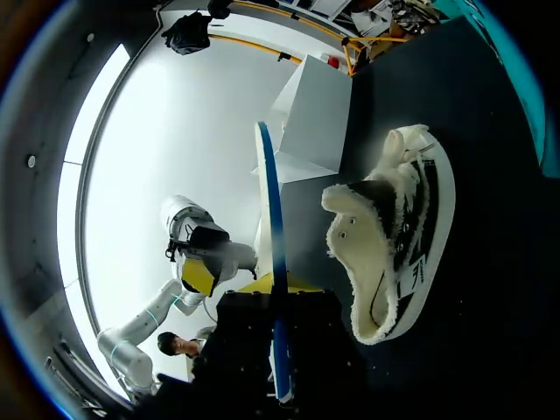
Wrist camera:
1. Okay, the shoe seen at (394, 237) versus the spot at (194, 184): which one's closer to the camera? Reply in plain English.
Pretty sure it's the shoe seen at (394, 237).
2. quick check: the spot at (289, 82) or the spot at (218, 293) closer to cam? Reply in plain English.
The spot at (289, 82) sits closer.
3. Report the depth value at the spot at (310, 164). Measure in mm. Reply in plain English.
Close to 374 mm.
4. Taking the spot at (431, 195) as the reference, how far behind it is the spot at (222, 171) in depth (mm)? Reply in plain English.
The spot at (222, 171) is farther by 1345 mm.
